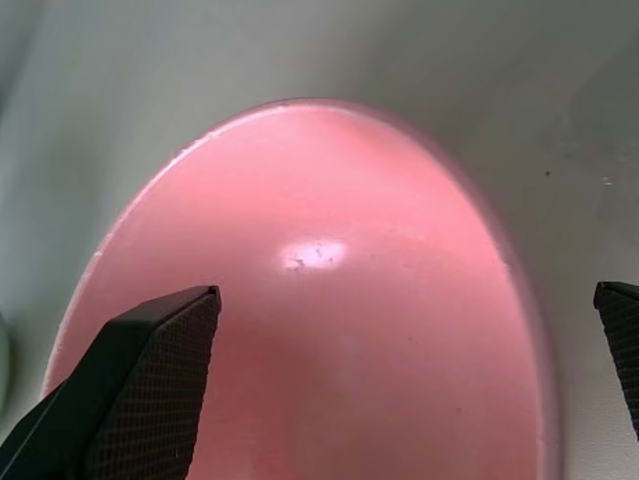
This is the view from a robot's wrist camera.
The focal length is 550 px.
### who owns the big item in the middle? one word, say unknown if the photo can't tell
Unknown

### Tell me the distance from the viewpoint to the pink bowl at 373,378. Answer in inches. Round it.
6 inches

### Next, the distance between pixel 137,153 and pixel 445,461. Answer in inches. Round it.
8 inches

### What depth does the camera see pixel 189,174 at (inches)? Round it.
6 inches

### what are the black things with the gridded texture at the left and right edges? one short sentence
They look like the gripper's fingers.

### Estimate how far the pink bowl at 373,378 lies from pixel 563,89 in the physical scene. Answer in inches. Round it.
4 inches

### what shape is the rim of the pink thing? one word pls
Rounded

